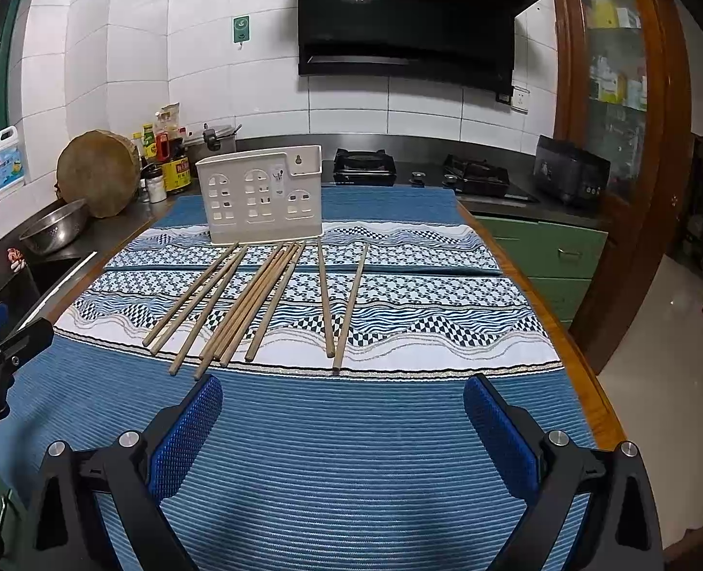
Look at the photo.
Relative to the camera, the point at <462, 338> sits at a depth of twenty-nine centimetres.
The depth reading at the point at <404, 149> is one hundred sixteen centimetres.
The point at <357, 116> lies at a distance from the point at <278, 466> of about one hundred twenty-five centimetres.
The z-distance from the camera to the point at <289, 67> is ninety-seven centimetres.
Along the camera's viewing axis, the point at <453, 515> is fifteen centimetres out.
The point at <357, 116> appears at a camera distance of one hundred eleven centimetres.
